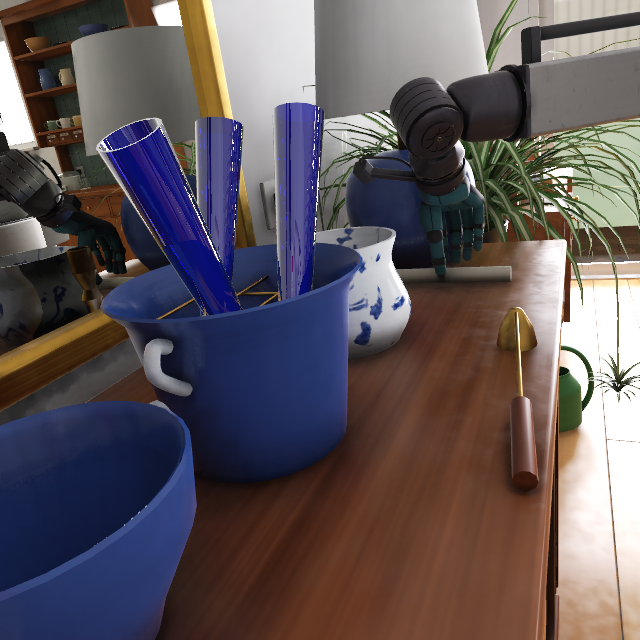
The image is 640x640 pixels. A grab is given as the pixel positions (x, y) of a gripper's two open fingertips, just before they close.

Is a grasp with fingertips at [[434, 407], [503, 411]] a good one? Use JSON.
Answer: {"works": false, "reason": "misses"}

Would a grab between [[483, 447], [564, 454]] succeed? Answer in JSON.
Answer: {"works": true}

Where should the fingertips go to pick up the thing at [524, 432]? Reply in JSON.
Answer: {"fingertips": [[495, 445], [551, 447]]}

